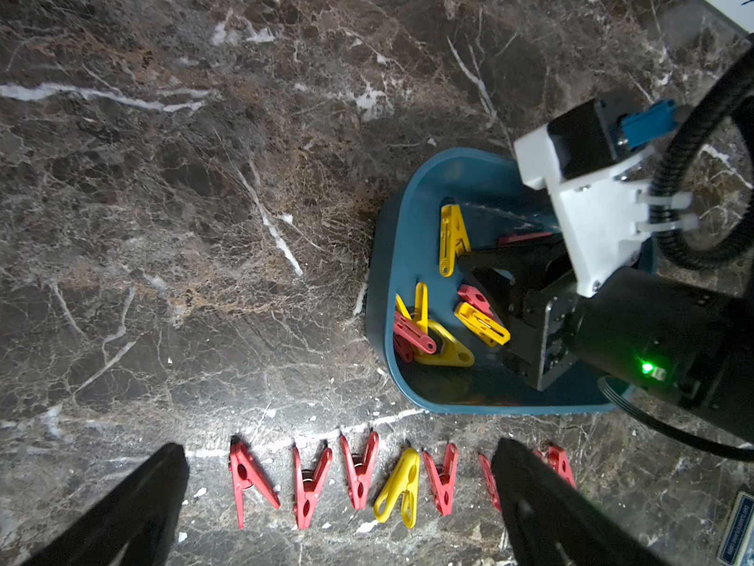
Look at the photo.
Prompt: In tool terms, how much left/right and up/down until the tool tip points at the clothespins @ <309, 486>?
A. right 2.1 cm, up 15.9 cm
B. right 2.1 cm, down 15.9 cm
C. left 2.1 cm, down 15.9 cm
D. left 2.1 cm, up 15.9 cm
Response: C

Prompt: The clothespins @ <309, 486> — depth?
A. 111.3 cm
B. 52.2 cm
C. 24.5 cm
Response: C

